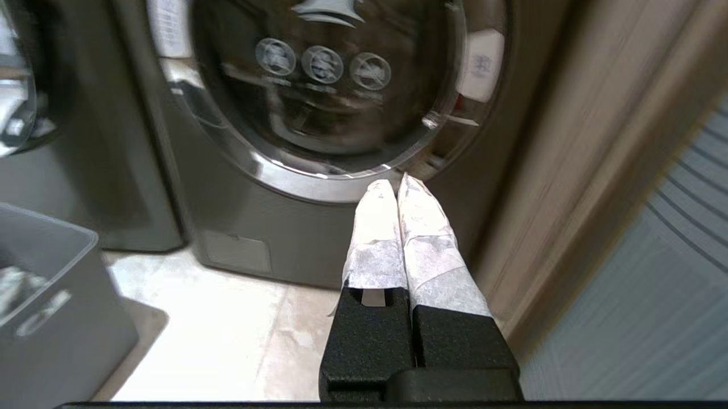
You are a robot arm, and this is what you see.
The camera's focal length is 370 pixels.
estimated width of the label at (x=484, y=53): 0.058 metres.
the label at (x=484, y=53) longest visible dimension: 0.102 metres.
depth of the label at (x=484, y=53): 0.546 metres.
